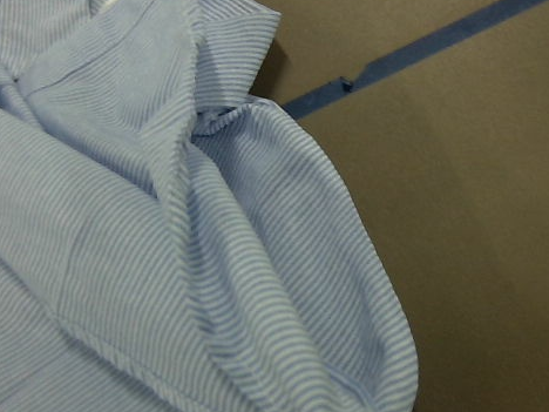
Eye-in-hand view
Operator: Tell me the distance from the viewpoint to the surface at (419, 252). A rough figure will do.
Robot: 21cm.
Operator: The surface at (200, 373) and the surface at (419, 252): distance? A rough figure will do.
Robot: 9cm.
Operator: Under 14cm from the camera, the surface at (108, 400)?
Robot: No.
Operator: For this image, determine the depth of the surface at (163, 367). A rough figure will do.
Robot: 20cm.
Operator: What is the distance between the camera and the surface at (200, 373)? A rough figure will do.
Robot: 19cm.
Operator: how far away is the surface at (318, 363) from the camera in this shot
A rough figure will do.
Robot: 18cm.
